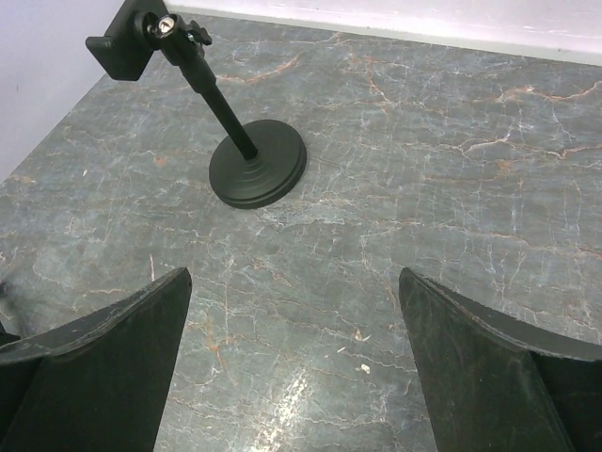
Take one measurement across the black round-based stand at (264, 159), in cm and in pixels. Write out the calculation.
Physical size ~ 10.8 cm
Edge pixels: (215, 191), (300, 137)
Size in pixels = sqrt((300 - 215)**2 + (191 - 137)**2) = 101 px
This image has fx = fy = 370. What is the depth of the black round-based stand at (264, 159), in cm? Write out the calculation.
Depth = focal length * physical size / size in pixels = 370 * 10.8 / 101 = 39.6 cm
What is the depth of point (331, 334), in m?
0.30
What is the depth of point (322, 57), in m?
0.47
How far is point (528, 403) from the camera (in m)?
0.07
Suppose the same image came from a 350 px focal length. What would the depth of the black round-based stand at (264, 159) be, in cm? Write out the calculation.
Depth = focal length * physical size / size in pixels = 350 * 10.8 / 101 = 37.4 cm
